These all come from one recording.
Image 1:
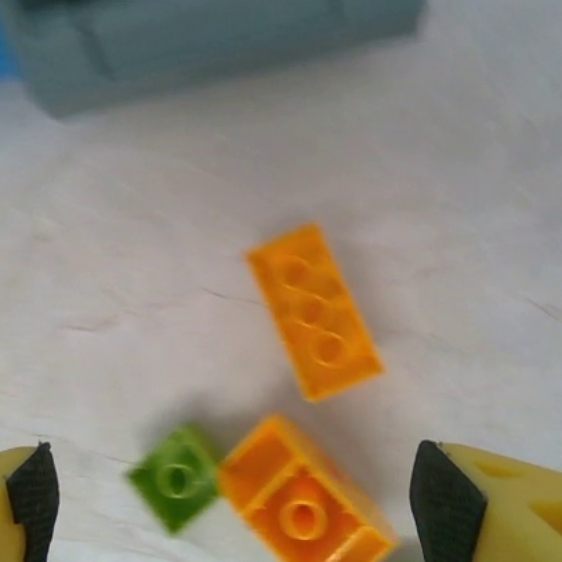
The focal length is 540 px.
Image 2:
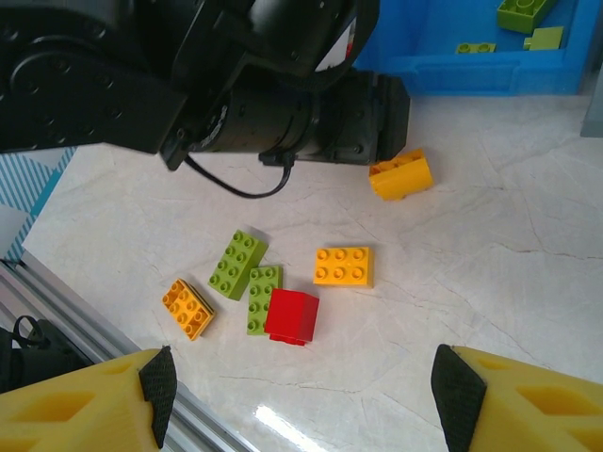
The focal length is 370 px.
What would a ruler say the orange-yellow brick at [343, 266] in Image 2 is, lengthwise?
5.0 cm.
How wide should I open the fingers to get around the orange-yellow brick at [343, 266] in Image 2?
3.3 cm.
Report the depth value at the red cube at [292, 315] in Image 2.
30.5 cm.
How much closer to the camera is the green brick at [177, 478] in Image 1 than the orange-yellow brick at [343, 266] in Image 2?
9.8 cm.
